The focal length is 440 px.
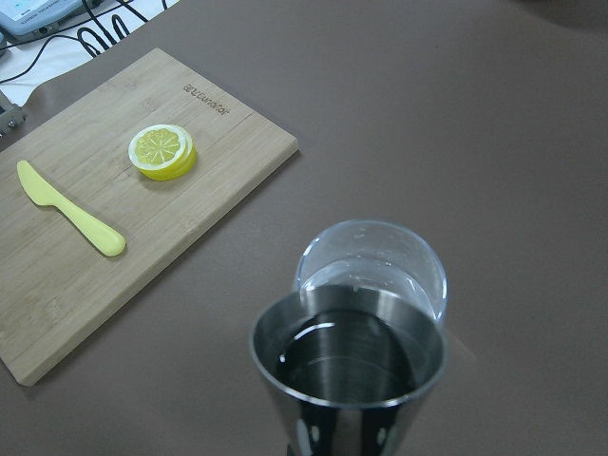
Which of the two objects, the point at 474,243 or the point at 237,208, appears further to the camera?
the point at 237,208

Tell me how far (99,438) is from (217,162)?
26.4 cm

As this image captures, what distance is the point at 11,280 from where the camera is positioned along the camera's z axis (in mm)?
394

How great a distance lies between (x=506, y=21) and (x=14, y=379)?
661 mm

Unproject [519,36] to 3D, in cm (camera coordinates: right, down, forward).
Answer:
(26.4, -23.9, 54.2)

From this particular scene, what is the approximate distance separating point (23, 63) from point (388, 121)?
2.065 feet

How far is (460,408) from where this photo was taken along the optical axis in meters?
0.336

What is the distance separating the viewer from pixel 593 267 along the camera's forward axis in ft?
1.266

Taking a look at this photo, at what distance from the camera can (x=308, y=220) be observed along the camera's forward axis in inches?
16.81

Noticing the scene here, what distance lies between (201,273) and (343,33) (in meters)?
0.361

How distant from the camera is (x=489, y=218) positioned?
417 mm

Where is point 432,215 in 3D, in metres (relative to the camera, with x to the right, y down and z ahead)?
(0.123, -0.015, 0.423)

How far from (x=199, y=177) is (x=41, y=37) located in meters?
0.547

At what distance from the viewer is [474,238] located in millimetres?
407

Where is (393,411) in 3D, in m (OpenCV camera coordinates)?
(0.028, 0.057, 0.139)

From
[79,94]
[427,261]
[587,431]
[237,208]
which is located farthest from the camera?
[79,94]

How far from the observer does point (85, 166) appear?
45.5cm

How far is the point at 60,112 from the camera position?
498mm

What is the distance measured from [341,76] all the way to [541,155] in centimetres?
23.7

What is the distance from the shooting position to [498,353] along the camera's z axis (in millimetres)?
354

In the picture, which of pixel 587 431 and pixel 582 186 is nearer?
pixel 587 431

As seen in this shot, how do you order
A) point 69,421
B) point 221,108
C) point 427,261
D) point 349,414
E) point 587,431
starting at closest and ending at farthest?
point 349,414
point 427,261
point 587,431
point 69,421
point 221,108

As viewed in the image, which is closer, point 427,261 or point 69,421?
point 427,261
